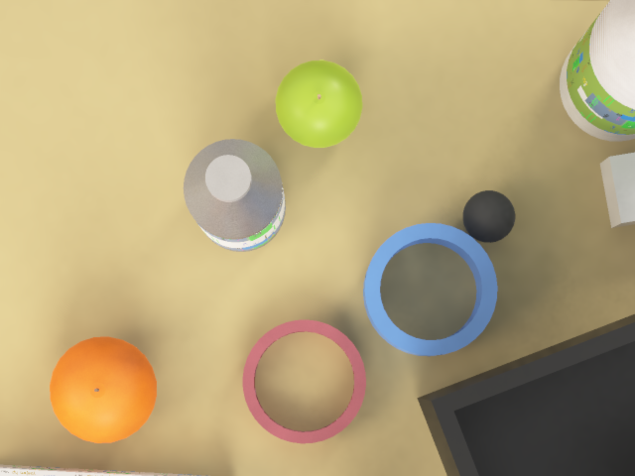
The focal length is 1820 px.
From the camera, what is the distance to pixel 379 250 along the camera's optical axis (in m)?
1.355

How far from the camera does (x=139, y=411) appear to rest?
52.56 inches

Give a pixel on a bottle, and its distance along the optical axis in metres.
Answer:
[235,194], 1.191 metres

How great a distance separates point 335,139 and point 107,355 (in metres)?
0.234

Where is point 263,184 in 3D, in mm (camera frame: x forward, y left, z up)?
(1232, 37, 36)

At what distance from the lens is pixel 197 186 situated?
123.3 cm

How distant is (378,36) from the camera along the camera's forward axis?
141.6cm

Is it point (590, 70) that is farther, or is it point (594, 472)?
point (594, 472)

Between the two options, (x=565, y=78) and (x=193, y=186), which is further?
(x=565, y=78)

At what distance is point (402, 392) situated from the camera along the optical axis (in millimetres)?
1394

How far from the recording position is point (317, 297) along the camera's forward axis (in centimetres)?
140.0

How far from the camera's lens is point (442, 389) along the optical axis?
1.375 m

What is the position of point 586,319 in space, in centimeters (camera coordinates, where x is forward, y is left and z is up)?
(139.9, -20.7, -6.3)

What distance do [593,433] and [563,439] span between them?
24 mm

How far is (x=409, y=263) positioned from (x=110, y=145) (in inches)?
9.77

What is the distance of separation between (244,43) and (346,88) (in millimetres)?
105

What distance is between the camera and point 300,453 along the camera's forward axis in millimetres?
1391
